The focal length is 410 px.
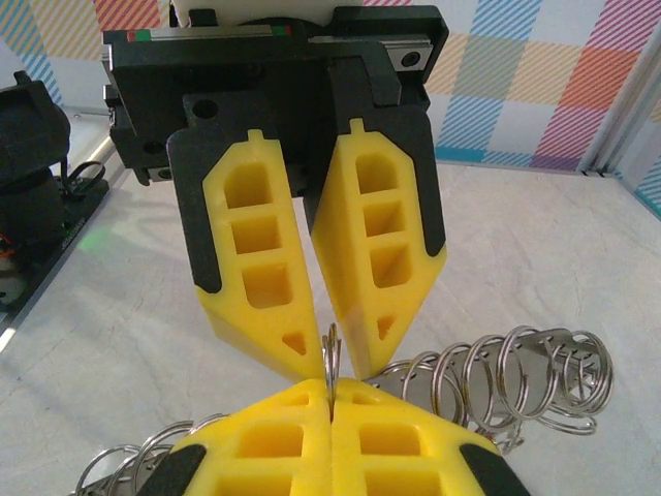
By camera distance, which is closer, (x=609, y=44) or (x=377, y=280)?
(x=377, y=280)

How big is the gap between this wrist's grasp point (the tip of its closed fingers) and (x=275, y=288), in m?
0.030

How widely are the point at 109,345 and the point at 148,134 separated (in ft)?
0.860

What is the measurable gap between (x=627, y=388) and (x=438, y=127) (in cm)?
46.6

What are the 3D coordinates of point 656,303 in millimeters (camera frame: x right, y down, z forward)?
(343, 56, 417)

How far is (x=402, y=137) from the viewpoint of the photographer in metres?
0.105

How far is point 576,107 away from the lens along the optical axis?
651 millimetres

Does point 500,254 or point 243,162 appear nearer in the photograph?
point 243,162

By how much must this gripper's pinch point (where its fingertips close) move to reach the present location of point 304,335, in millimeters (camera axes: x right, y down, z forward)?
(-7, -15, 2)

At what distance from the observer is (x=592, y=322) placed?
387 millimetres

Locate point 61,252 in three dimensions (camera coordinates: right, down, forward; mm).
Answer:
(-256, 3, 390)

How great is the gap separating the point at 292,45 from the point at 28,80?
325 millimetres

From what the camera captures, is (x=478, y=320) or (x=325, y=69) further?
(x=478, y=320)

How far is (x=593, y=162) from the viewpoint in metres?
0.701

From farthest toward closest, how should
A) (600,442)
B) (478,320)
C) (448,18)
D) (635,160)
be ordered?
(635,160) > (448,18) > (478,320) > (600,442)

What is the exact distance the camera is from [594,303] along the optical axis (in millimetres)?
409

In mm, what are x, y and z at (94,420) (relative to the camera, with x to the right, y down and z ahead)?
(-158, 116, 274)

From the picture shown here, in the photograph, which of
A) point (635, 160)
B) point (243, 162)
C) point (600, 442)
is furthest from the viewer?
point (635, 160)

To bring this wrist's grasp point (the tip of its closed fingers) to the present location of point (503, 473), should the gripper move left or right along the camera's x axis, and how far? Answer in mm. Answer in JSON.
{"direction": "right", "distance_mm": 23}

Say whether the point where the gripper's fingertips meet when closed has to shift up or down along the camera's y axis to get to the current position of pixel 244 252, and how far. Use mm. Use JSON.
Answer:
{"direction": "up", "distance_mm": 34}

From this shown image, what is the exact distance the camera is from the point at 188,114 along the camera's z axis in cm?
9.7

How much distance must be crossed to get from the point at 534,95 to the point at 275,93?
0.660m

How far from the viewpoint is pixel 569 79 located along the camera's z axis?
0.621 m

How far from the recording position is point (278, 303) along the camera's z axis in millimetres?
102

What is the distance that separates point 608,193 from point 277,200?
2.154 ft

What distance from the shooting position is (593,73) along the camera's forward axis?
617 mm
